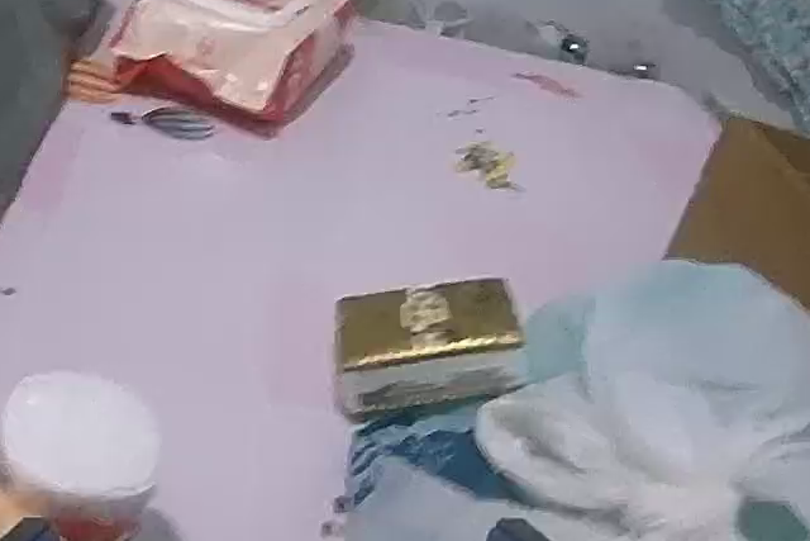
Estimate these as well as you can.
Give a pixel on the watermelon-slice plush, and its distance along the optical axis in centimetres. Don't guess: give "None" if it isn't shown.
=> None
Find the gold box. Give the pixel, then the depth in centimetres. Don't guess: give "None" if it isn't shown.
=> column 425, row 340, 37 centimetres
What is the depth value of the pink wipes pack? (Unit: centimetres)
Don't guess: give "None" if it isn't shown.
=> approximately 57 centimetres
